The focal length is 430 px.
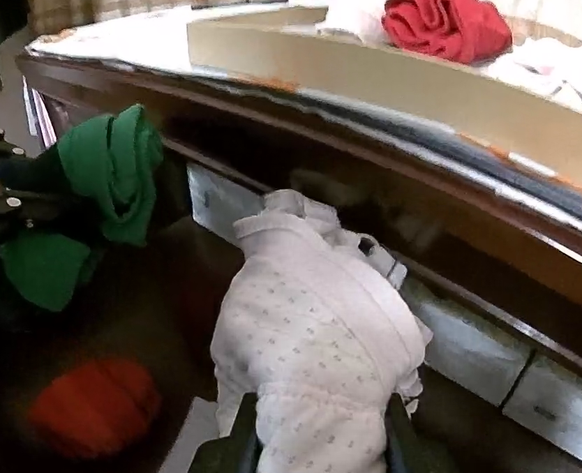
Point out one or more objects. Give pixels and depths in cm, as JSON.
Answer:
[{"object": "white roll", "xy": [314, 345], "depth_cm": 10.7}, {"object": "open drawer", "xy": [579, 422], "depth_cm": 18.3}]

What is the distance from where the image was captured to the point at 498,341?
209 millimetres

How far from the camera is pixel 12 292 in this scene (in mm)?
188

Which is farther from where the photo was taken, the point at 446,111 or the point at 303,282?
the point at 446,111

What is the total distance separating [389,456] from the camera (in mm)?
88

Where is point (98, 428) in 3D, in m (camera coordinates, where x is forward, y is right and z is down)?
(0.186, -0.100, 0.093)

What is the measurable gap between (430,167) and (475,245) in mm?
33

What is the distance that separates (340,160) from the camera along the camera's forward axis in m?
0.172

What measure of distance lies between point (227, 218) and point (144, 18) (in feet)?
1.326

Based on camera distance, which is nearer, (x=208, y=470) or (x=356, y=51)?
(x=208, y=470)

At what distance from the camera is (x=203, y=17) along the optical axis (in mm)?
508

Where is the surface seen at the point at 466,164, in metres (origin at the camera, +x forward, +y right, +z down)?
(0.147, 0.064, -0.028)

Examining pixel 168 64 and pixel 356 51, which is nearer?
pixel 356 51

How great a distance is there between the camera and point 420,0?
0.244 m

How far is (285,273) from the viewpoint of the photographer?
0.128 meters

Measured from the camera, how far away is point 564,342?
0.441 feet

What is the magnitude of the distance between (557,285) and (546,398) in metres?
0.116

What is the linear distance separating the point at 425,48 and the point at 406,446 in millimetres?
249
